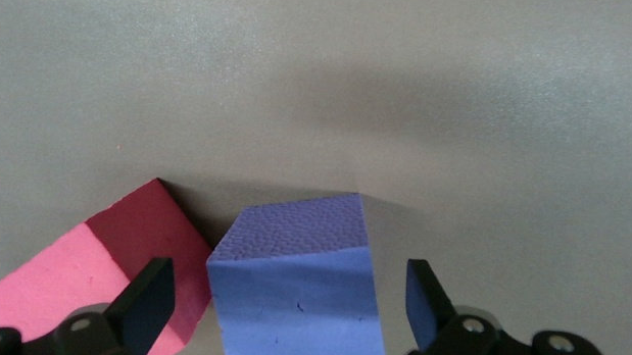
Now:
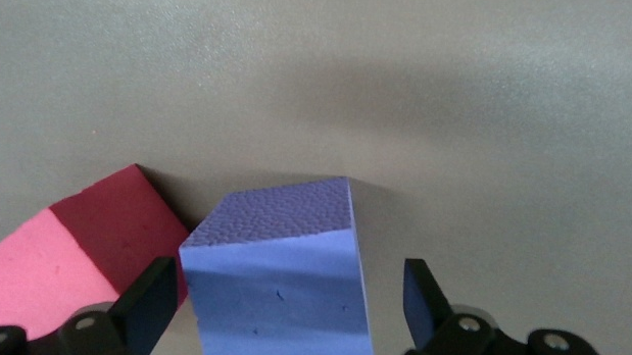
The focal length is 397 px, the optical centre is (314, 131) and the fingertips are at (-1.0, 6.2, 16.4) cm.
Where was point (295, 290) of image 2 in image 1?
[314, 302]
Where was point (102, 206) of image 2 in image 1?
[129, 220]
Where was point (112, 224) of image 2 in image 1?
[140, 238]
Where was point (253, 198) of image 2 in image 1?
[271, 213]
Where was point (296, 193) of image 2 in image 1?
[312, 208]
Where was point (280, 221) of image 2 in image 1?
[299, 237]
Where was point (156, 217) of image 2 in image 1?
[179, 231]
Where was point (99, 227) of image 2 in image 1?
[129, 241]
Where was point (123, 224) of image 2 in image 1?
[149, 238]
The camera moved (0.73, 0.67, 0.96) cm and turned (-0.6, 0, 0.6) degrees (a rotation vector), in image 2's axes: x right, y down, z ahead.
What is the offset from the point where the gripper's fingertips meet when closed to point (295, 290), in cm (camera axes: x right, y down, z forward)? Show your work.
Match in image 1: (314, 302)
Lens distortion: small
Corrected for the turn = (314, 302) rotated by (0.6, 0, -0.6) degrees = (316, 297)
Shift in x = 316 - 295 = 21 px
Pixels from centre = 316 - 314 = 2 px
Depth = (focal length × move right - pixels from centre × move ahead) / shift = (397 × 0.73 - 2 × 0.96) / 21 = (289.81 - 1.92) / 21 = 287.89 / 21 = 13.7 cm
Right of the camera = (x - centre x) × depth / focal length = (295 - 314) × 13.7 / 397 = -0.7 cm
Down from the camera = (y - centre y) × depth / focal length = (290 - 131) × 13.7 / 397 = 5.5 cm
Offset = (right, down, depth) - fingertips = (-0.7, 5.5, 13.7) - (-1.0, 6.2, 16.4) = (0.3, -0.7, -2.7) cm
Between the fingers? maybe
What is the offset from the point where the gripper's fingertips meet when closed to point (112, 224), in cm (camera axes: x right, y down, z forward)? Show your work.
Match in image 1: (140, 238)
Lens distortion: small
Corrected for the turn = (140, 238) rotated by (0.6, 0, -0.6) degrees = (142, 235)
Shift in x = 142 - 112 = 30 px
Pixels from centre = 142 - 314 = -172 px
Depth = (focal length × move right - pixels from centre × move ahead) / shift = (397 × 0.73 - (-172) × 0.96) / 30 = (289.81 - (-165.12)) / 30 = 454.93 / 30 = 15.2 cm
Right of the camera = (x - centre x) × depth / focal length = (112 - 314) × 15.2 / 397 = -7.7 cm
Down from the camera = (y - centre y) × depth / focal length = (224 - 131) × 15.2 / 397 = 3.6 cm
Offset = (right, down, depth) - fingertips = (-7.7, 3.6, 15.2) - (-1.0, 6.2, 16.4) = (-6.7, -2.6, -1.2) cm
Between the fingers? no
